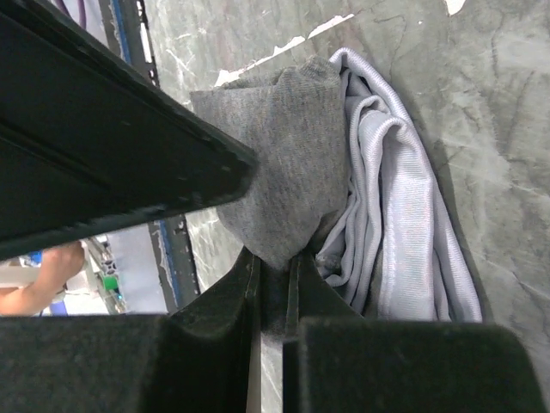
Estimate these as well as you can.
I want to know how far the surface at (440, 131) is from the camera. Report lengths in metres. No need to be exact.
0.11 metres.

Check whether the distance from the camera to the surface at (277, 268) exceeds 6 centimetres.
Yes.

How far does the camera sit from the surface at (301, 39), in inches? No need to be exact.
6 inches.

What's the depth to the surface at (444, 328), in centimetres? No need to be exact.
3 centimetres.

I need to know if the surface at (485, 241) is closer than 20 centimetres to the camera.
Yes.

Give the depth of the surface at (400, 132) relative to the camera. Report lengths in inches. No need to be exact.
4 inches.

